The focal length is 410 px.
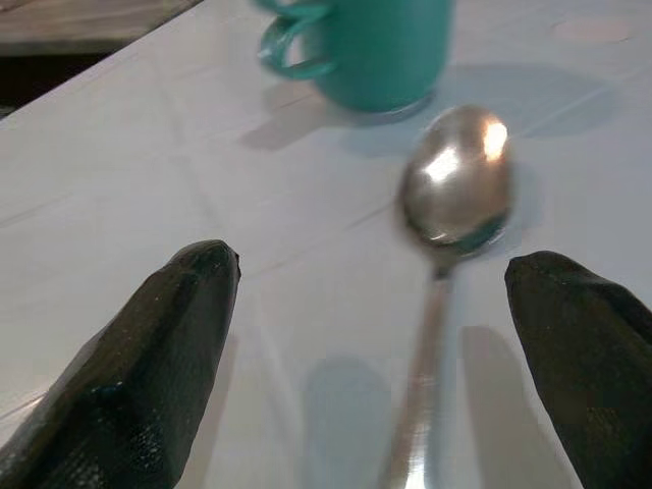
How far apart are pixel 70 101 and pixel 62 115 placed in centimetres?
2.4

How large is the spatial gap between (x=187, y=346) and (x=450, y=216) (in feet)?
0.316

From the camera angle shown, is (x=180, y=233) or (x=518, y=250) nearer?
(x=518, y=250)

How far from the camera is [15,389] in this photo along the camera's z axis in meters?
0.123

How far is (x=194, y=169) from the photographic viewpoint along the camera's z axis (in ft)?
0.649

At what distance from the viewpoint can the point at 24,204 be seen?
0.632 ft

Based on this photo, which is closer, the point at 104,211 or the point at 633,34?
the point at 104,211

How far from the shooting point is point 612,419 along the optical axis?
64 millimetres

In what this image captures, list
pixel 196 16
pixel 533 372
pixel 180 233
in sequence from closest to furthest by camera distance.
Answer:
pixel 533 372 < pixel 180 233 < pixel 196 16

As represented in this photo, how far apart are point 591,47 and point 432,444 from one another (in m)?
0.248

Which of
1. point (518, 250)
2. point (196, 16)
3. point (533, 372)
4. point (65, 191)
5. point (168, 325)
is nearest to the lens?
point (168, 325)

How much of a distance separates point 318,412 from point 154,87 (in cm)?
25.5

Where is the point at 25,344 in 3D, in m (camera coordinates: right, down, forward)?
(-0.099, 0.035, 0.134)

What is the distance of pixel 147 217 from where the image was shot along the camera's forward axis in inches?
6.91

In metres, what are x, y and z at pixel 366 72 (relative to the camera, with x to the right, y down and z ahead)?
(0.017, -0.073, 0.184)

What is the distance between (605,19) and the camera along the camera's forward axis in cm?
26.5

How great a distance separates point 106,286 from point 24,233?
0.061 metres

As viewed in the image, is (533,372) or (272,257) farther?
(272,257)

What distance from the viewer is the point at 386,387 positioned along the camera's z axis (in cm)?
11.0

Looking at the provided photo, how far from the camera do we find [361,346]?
4.73 inches

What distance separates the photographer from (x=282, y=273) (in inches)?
5.69

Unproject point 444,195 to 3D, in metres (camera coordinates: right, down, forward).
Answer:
(0.039, -0.014, 0.139)

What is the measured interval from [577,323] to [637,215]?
95 millimetres
